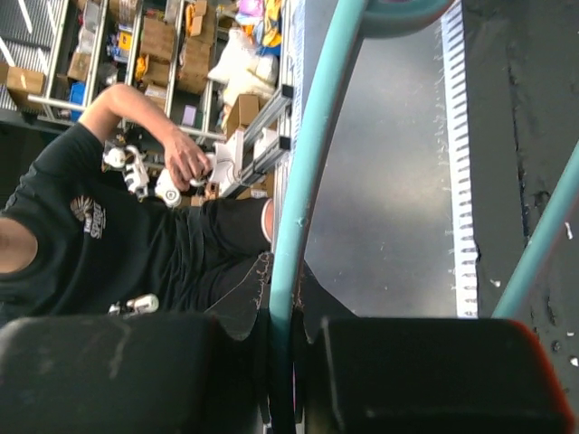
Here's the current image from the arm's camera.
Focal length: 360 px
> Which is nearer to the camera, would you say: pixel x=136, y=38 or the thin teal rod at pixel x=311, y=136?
thin teal rod at pixel x=311, y=136
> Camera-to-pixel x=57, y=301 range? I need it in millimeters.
805
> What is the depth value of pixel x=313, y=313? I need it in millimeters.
84
